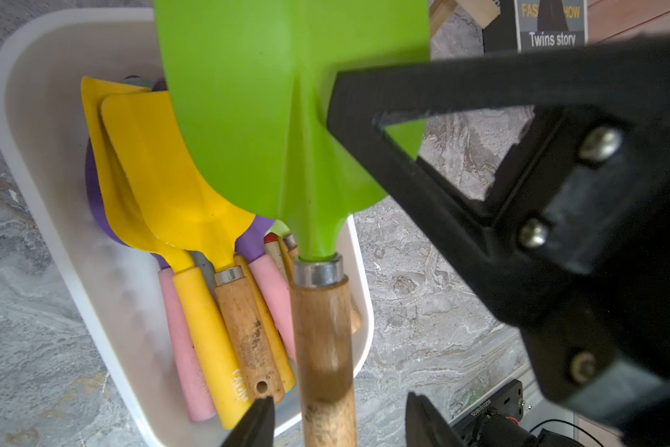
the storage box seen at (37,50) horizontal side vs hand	left
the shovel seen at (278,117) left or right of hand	left
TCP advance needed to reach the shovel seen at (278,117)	2.1 centimetres
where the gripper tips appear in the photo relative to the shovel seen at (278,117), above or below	below
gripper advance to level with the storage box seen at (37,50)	8.2 centimetres
